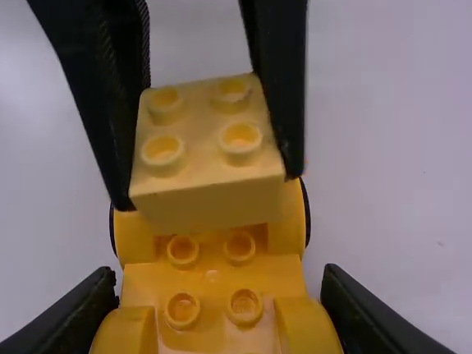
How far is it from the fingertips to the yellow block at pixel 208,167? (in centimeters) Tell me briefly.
The fingertips are 4.4 cm from the yellow block at pixel 208,167.
